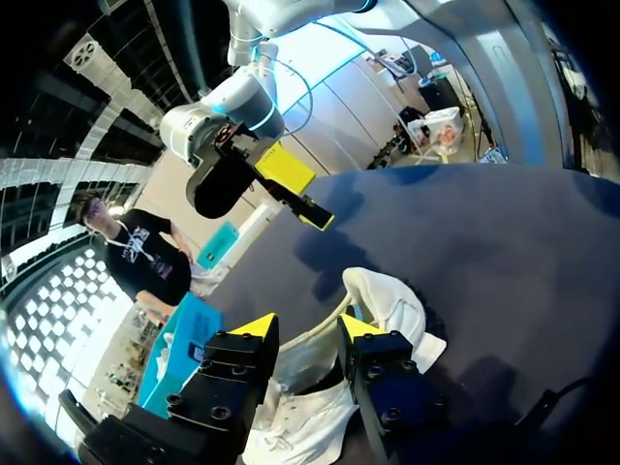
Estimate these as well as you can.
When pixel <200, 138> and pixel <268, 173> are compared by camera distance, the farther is pixel <200, 138>.
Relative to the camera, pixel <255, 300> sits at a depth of fifty-one centimetres.
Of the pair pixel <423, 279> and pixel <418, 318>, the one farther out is pixel <423, 279>.
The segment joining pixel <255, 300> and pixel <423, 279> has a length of forty-two centimetres.
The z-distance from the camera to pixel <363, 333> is eight centimetres.
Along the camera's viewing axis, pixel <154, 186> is one hundred seventy-four centimetres out.
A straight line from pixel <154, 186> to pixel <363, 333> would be two hundred forty-six centimetres long.
